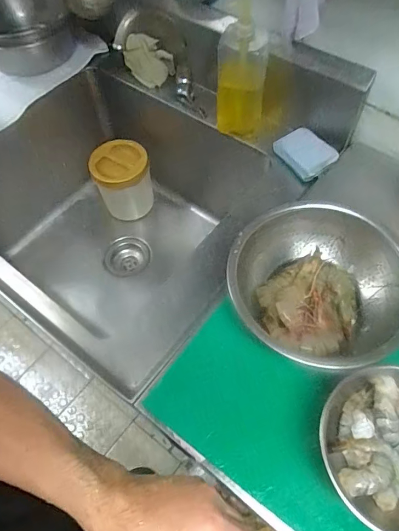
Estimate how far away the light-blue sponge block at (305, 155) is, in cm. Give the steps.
Endpoints: (284, 135), (322, 173)
Physical size ≈ 9.7 cm
Size in the image = √((322 − 284)² + (173 − 135)²) = 54 px
Focal length ≈ 410 px
Depth = focal length × physical size ÷ size in the image = 410 × 9.7 ÷ 54 = 73.6 cm
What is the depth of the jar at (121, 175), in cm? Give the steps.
Endpoints: (122, 139), (122, 221)
Physical size ≈ 20.9 cm
Size in the image = 221 − 139 = 82 px
Depth = focal length × physical size ÷ size in the image = 410 × 20.9 ÷ 82 = 104.5 cm
